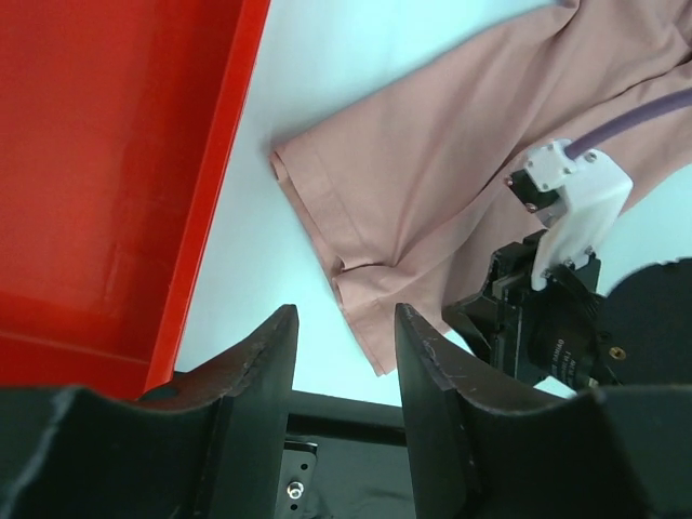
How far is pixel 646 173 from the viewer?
361 mm

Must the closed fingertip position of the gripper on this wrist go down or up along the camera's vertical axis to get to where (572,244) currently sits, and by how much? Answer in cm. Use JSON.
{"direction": "up", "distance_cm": 2.5}

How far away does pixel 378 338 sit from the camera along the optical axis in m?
0.346

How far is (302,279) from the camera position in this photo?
33.1cm

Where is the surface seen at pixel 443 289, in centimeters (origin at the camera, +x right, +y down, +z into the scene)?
(8.0, 2.5, 35.0)

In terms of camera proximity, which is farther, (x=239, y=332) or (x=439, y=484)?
(x=239, y=332)

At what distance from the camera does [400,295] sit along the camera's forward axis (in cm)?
34.1

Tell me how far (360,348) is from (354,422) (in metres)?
0.071

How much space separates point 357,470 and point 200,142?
30.1 centimetres

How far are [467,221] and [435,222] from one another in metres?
0.027

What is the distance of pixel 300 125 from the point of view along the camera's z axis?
311 millimetres

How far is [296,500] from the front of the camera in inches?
14.41

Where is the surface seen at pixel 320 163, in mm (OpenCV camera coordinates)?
(-20, -70, 310)

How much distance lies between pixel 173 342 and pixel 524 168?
225 mm

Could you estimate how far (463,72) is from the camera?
32.1 centimetres

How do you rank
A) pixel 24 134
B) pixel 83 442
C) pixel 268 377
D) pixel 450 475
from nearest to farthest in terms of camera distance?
pixel 83 442
pixel 450 475
pixel 268 377
pixel 24 134

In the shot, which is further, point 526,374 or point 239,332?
point 239,332

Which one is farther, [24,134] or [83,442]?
[24,134]

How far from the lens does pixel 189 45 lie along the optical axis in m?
0.282

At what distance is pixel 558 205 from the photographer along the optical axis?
0.209 meters

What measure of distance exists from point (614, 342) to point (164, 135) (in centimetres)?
29.6

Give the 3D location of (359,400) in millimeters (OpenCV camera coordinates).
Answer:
(11, 123, 364)

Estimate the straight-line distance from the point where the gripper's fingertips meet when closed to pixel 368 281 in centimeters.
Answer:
17.6

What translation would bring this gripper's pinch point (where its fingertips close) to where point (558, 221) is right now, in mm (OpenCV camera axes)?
(108, -37, 62)

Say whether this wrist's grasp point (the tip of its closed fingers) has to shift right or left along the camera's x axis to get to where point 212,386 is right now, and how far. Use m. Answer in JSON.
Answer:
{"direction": "left", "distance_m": 0.023}

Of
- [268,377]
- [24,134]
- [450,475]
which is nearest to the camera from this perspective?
[450,475]

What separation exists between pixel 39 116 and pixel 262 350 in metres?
0.279
